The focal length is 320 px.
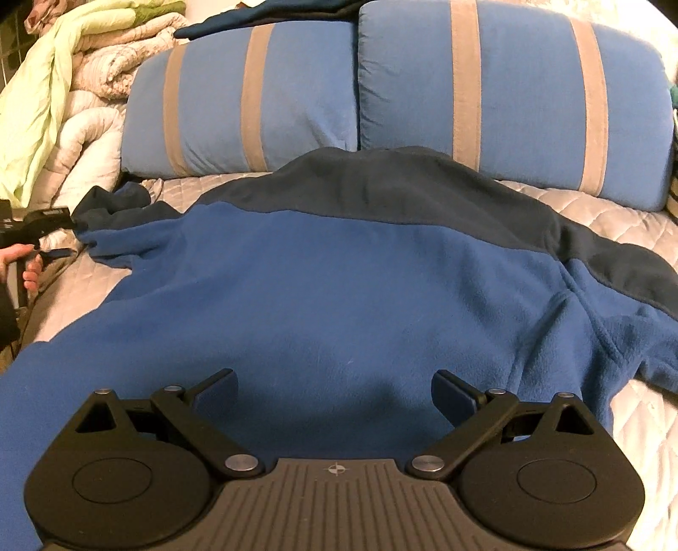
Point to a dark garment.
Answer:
(271, 15)

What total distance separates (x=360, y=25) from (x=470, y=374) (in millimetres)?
561

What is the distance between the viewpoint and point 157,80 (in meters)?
0.51

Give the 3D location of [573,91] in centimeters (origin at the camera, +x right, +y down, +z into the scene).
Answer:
(35.9, -31.0, 30.4)

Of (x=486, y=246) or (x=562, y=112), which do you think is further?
(x=562, y=112)

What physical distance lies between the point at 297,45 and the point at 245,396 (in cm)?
57.9

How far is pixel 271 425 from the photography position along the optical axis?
7.20 inches

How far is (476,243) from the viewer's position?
0.936ft

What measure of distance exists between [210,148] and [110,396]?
627mm

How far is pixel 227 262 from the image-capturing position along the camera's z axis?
0.31 m

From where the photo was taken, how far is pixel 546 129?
0.36 metres

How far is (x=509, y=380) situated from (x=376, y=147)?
45.1 centimetres

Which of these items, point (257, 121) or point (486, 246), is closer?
point (486, 246)

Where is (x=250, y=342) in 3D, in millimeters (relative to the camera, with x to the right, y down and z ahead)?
(-67, 36, 235)

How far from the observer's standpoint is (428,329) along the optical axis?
226 mm

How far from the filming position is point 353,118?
1.618 ft

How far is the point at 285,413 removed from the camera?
18.8cm

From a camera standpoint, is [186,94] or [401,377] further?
[186,94]

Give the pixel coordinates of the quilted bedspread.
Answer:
[614, 221]

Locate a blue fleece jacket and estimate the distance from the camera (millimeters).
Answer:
[339, 276], 284 millimeters
